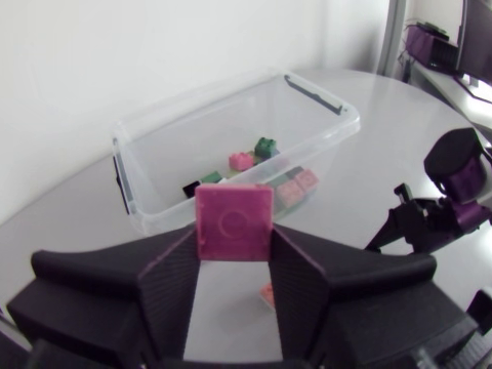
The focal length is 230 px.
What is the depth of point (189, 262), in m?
0.079
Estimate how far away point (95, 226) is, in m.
0.376
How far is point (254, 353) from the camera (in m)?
0.225
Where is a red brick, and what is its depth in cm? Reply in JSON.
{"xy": [235, 221], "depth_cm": 9.0}
